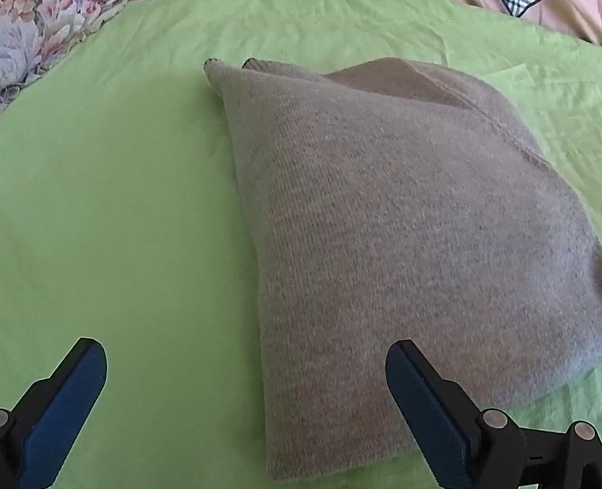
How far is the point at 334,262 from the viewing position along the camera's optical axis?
15.3 centimetres

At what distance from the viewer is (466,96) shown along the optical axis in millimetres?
244

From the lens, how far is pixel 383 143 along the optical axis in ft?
0.611

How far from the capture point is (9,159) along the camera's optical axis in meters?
0.260

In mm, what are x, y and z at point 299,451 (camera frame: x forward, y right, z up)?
(126, 2, -81)

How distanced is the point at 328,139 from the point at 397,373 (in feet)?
0.405

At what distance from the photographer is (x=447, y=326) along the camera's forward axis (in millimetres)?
151

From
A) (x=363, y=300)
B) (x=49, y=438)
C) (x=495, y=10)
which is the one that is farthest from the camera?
(x=495, y=10)

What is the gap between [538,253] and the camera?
0.574 ft

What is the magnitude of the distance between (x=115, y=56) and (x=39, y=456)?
0.444 metres

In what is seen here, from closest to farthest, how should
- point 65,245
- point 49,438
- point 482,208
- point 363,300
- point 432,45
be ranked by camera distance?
point 49,438, point 363,300, point 482,208, point 65,245, point 432,45

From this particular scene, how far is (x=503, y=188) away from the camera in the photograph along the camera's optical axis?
18.5 centimetres

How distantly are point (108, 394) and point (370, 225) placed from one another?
14.9 cm

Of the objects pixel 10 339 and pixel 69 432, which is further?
pixel 10 339

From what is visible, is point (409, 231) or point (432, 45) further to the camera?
point (432, 45)

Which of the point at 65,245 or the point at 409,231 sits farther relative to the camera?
the point at 65,245

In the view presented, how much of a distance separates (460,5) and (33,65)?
630 mm

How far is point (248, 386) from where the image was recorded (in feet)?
0.528

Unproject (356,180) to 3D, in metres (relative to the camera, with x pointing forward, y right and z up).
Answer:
(0.170, 0.027, 0.030)

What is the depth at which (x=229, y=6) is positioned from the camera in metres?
0.411

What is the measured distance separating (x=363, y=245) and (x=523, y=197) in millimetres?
113

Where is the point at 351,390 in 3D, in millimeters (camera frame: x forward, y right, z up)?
(138, 22, -58)

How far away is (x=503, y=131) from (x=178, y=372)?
25.9cm
